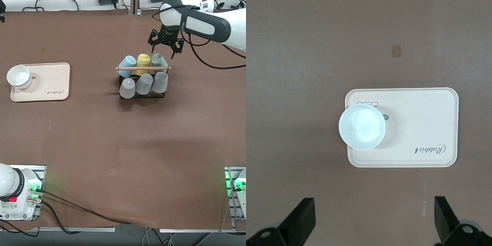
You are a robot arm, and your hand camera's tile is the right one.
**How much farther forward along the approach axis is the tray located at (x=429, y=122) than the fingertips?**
15.5 inches

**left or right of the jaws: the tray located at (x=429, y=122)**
right

